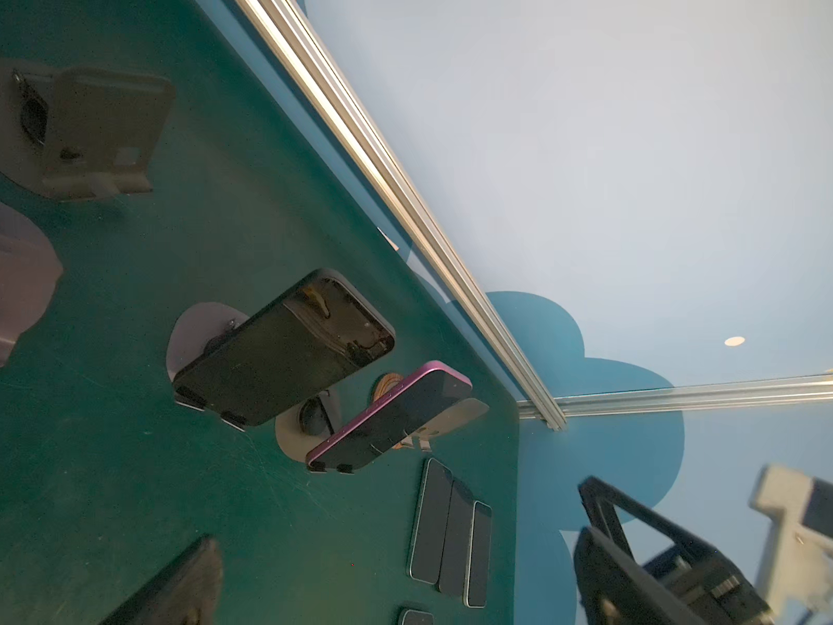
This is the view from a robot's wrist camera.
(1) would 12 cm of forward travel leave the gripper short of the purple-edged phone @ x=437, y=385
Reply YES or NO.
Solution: YES
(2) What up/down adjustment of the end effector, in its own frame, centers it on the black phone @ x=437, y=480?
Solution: down 311 mm
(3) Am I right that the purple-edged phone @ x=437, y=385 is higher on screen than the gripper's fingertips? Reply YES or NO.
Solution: YES
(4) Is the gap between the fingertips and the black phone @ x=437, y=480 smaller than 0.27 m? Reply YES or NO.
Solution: NO
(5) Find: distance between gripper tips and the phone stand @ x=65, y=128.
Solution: 250 mm
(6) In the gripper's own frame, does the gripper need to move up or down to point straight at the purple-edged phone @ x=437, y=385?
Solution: down
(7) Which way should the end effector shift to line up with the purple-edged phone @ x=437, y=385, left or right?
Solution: right
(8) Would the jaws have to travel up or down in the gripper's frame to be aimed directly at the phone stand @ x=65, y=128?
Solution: up
